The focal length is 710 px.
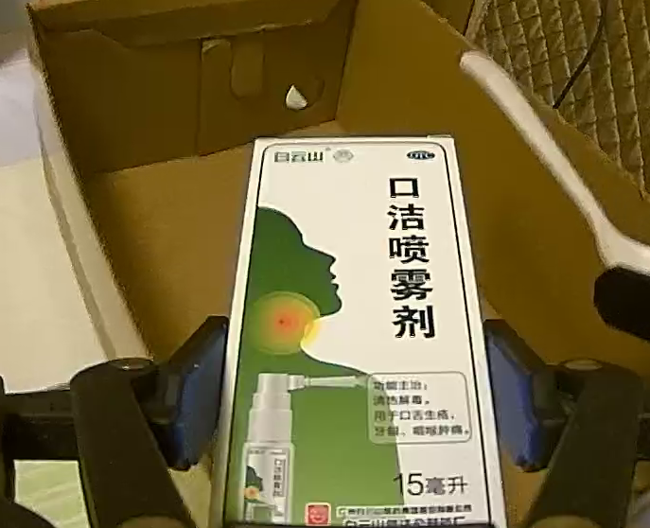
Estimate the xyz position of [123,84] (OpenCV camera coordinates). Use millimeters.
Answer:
(-117, -100, 386)

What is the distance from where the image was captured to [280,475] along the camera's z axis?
126mm

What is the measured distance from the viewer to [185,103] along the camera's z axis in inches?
16.40

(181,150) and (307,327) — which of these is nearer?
(307,327)

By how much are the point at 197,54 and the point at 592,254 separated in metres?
0.245

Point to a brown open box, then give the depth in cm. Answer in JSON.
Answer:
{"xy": [101, 88], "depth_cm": 38.0}

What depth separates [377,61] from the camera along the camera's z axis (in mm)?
426

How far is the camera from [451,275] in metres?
0.153

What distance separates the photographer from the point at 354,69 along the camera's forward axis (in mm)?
453

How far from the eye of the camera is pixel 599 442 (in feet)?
0.264

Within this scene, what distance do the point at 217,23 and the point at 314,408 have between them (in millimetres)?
304

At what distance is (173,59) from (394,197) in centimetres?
26.2

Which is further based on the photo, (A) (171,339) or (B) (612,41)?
(B) (612,41)

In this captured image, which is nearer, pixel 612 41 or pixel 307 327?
pixel 307 327

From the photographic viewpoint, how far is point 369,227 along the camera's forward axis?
16.4 centimetres

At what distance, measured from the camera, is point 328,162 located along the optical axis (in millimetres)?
178

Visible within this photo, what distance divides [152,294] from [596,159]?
23.5 centimetres

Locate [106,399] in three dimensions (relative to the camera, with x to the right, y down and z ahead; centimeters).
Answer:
(-3.1, 2.0, 9.5)
